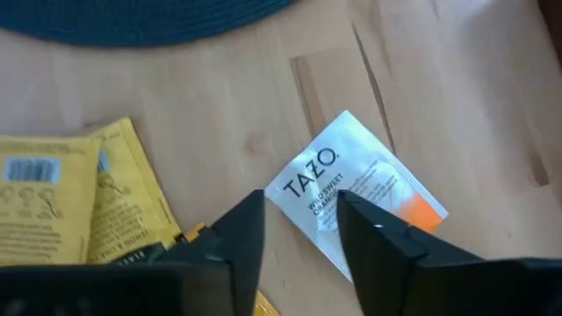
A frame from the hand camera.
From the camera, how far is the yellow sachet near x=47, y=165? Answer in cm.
14.1 centimetres
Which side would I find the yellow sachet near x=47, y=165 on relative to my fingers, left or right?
left
